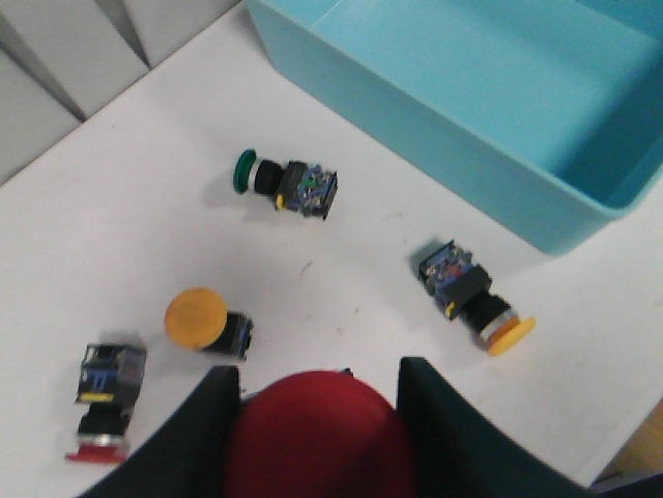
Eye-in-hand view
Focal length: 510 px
Along the viewing direction, how far away is the red-capped button at [318, 440]?
about 8.5 cm

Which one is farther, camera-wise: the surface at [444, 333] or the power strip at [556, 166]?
I can't see the power strip here.

How far do you reckon the surface at [118, 332] is from the surface at [462, 36]?
about 37.0 cm

Given the surface at [77, 367] and the surface at [62, 170], return the one closer to the camera.
the surface at [77, 367]

